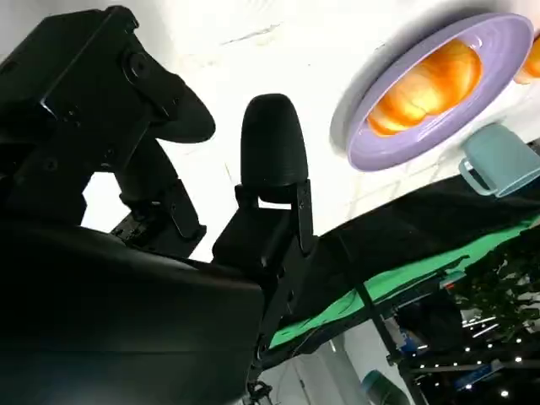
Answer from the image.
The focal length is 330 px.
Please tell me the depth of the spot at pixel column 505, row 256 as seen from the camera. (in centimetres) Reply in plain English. The distance from the camera to the spot at pixel column 505, row 256 is 356.6 centimeters.
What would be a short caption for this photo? Black robot gripper near bread on a purple plate
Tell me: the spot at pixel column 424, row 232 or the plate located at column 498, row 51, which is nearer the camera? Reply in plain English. In this photo, of the spot at pixel column 424, row 232 and the plate located at column 498, row 51, the one closer to the camera is the plate located at column 498, row 51.
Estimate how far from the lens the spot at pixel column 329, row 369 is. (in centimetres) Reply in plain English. In this image, the depth of the spot at pixel column 329, row 369 is roughly 212.7 centimeters.
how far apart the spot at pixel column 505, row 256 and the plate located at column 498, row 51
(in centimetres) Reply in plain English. From the spot at pixel column 505, row 256 to the plate located at column 498, row 51 it is 406.6 centimeters.
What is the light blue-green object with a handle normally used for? Holding drinks
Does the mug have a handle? Yes, it does.
